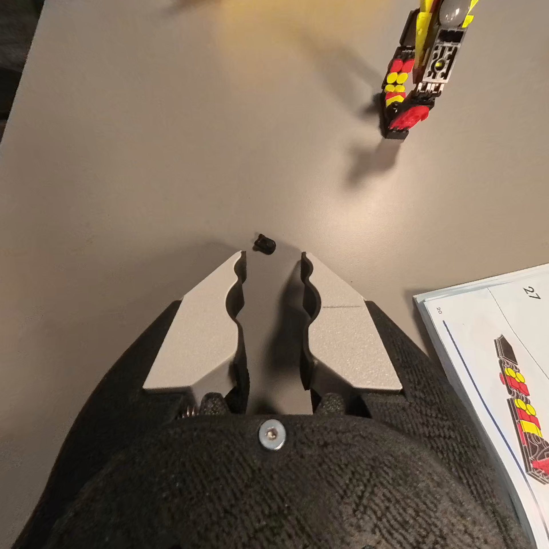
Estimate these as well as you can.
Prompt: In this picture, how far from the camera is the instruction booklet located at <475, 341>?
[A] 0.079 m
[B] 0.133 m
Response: [B] 0.133 m

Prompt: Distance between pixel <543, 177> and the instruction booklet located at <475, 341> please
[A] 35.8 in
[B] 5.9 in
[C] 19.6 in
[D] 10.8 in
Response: [B] 5.9 in

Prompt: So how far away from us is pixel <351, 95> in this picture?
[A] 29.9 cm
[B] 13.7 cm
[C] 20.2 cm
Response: [C] 20.2 cm

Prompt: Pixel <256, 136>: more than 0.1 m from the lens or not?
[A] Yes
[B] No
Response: [A] Yes

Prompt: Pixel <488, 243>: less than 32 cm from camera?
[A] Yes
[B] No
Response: [A] Yes

